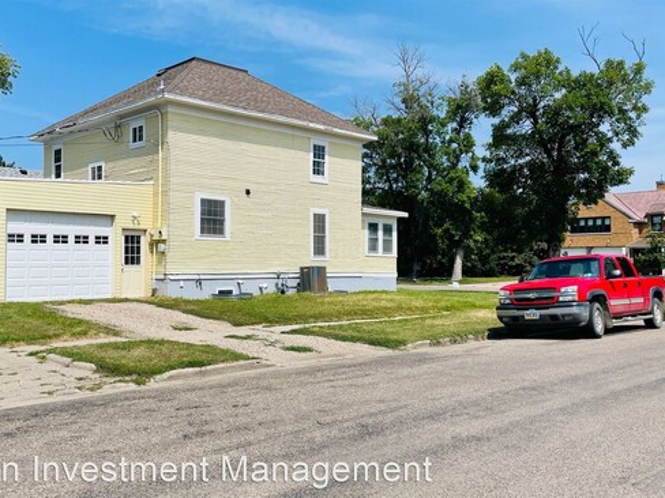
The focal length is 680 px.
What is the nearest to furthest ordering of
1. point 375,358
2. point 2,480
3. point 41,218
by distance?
point 2,480 < point 375,358 < point 41,218

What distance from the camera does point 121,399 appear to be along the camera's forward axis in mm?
8386

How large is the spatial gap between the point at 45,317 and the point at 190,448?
11.5 metres

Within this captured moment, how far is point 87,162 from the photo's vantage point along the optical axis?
25859 millimetres

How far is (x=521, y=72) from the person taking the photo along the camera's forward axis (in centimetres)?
4540

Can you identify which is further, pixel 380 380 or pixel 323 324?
pixel 323 324

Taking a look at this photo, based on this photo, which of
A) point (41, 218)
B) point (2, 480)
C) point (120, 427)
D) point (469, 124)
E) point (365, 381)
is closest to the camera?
point (2, 480)

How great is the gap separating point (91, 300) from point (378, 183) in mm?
38467

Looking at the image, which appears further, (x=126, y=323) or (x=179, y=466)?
(x=126, y=323)

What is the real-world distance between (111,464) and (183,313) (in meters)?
13.3

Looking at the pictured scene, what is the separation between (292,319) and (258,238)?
7.29m

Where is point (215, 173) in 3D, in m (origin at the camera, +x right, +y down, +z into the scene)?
(-4.12, -2.68, 23.69)

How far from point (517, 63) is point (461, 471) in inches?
1746

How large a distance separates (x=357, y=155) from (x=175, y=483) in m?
25.1

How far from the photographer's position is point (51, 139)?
2789cm

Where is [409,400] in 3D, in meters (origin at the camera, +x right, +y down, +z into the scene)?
(0.93, 1.83, 8.22)

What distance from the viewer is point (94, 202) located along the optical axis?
839 inches

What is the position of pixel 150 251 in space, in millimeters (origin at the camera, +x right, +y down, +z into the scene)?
(-6191, 69, 22669)

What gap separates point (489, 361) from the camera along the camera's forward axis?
39.3 feet

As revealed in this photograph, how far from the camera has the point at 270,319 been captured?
59.1ft

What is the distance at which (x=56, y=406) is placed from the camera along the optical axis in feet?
26.2

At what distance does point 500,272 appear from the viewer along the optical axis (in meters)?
65.1

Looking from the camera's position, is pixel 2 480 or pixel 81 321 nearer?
pixel 2 480
